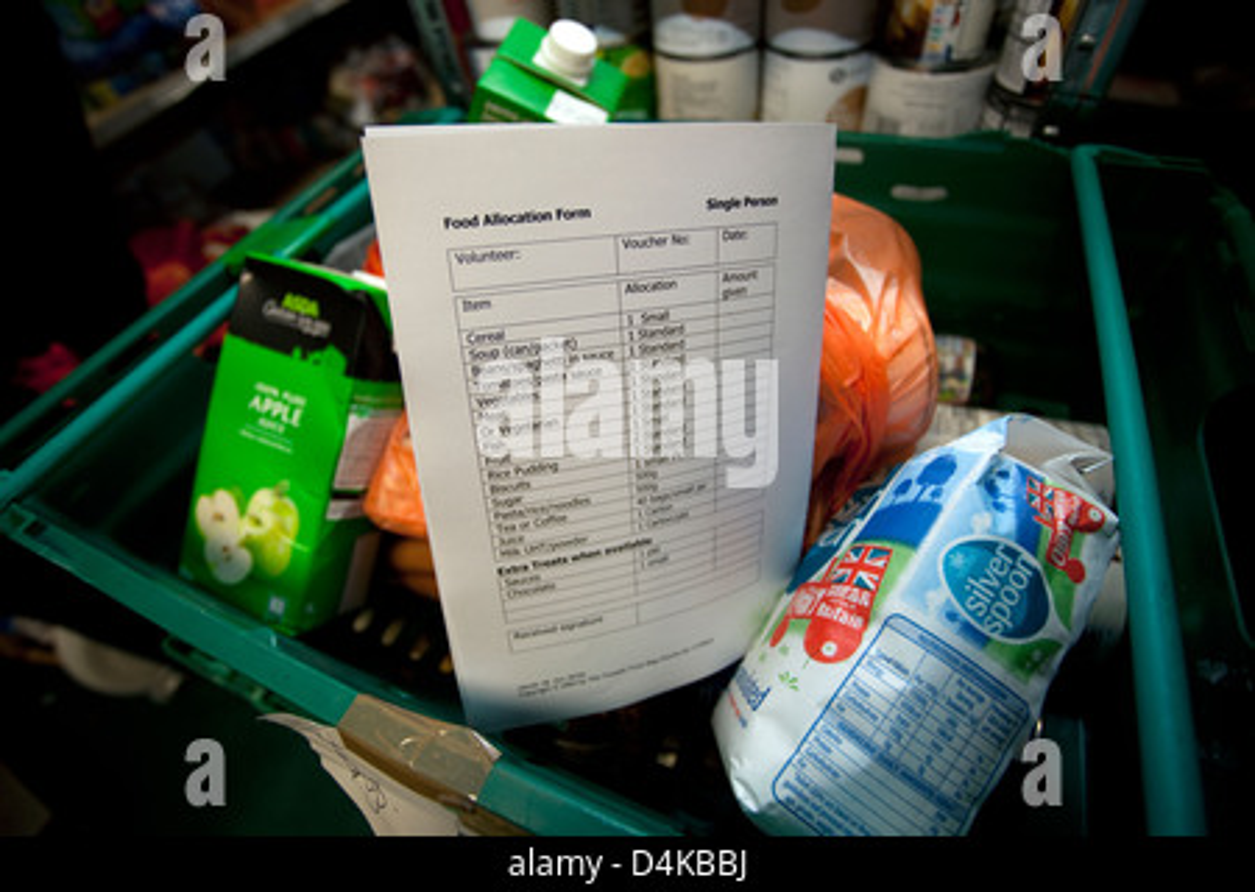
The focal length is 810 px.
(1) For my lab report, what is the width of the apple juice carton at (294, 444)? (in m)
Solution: It's about 0.101 metres across.
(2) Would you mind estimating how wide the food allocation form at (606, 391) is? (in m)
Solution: roughly 0.176 metres
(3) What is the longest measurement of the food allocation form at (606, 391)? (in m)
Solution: Looks like 0.251 metres.
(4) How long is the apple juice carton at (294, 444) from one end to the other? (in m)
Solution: Looks like 0.206 metres.
